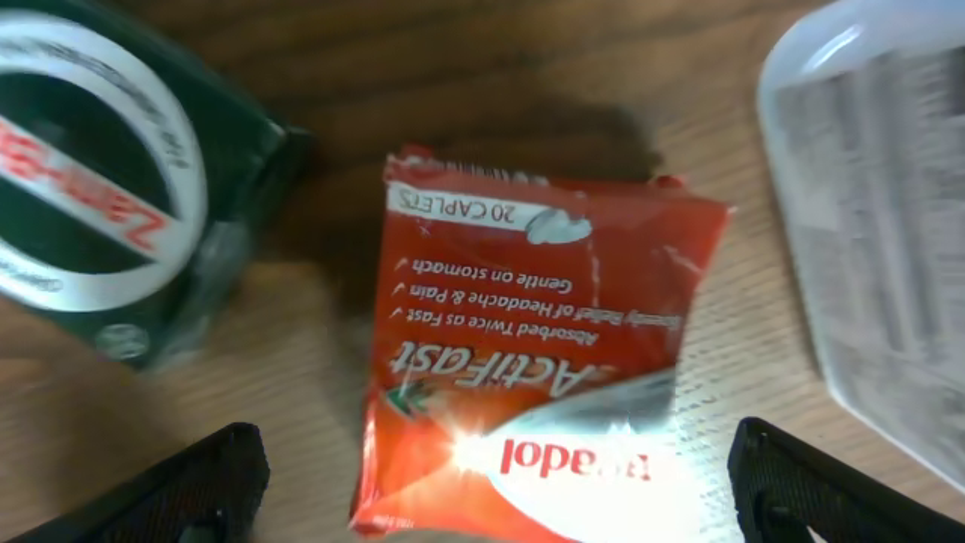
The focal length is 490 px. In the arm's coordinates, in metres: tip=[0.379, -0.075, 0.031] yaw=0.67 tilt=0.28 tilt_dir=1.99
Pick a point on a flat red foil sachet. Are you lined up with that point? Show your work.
Flat red foil sachet: at (526, 347)
Where the gripper would land: (479, 430)
Offset right in the picture ≈ 0.009 m
Offset up in the picture ≈ 0.018 m
Picture right, in the arm's axes = (cos(yaw), sin(yaw)) = (cos(0.67), sin(0.67)) = (0.784, 0.621)
Picture up, in the arm's axes = (-sin(yaw), cos(yaw)) = (-0.621, 0.784)
Move = offset right × picture right + offset up × picture up = 0.009 × (0.784, 0.621) + 0.018 × (-0.621, 0.784) = (-0.004, 0.020) m
Goal = tip + move = (0.379, -0.075) + (-0.004, 0.020) = (0.375, -0.055) m
Distance to move = √((-0.004)² + 0.020²) = 0.02040 m
Lined up (within 0.02 m)? 0.02040 ≥ 0.02, so no
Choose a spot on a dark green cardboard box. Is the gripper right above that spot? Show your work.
Dark green cardboard box: at (136, 180)
Where the gripper would land: (479, 430)
Offset right in the picture ≈ -0.067 m
Offset up in the picture ≈ 0.051 m
Picture right, in the arm's axes = (cos(yaw), sin(yaw)) = (cos(0.67), sin(0.67)) = (0.784, 0.621)
Picture up, in the arm's axes = (-sin(yaw), cos(yaw)) = (-0.621, 0.784)
Move = offset right × picture right + offset up × picture up = -0.067 × (0.784, 0.621) + 0.051 × (-0.621, 0.784) = (-0.084, -0.002) m
Goal = tip + move = (0.379, -0.075) + (-0.084, -0.002) = (0.295, -0.077) m
Distance to move = √((-0.084)² + (-0.002)²) = 0.084 m
Lined up (within 0.02 m)? 0.084 ≥ 0.02, so no
